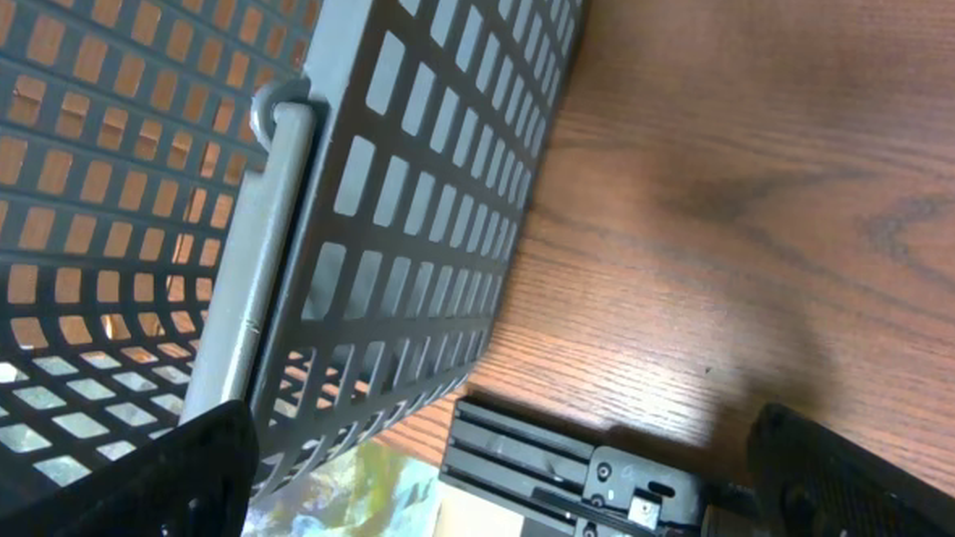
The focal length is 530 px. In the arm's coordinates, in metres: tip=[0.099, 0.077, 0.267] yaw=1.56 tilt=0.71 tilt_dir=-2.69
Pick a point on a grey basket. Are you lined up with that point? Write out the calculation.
Grey basket: pixel (131, 16)
Going straight down, the gripper lands at: (646, 363)
Gap right in the image ≈ -0.234 m
Gap up in the image ≈ 0.181 m
Image right, in the arm's axes = (cos(yaw), sin(yaw)) = (cos(1.56), sin(1.56)) = (0.011, 1.000)
Image up, in the arm's axes = (-sin(yaw), cos(yaw)) = (-1.000, 0.011)
Move = gap right × image right + gap up × image up = -0.234 × (0.011, 1.000) + 0.181 × (-1.000, 0.011) = (-0.184, -0.232) m
New position = tip + move = (0.099, 0.077) + (-0.184, -0.232) = (-0.085, -0.155) m
Length of the move = √((-0.184)² + (-0.232)²) = 0.296 m
Lined up (within 0.02 m)? 0.296 ≥ 0.02, so no
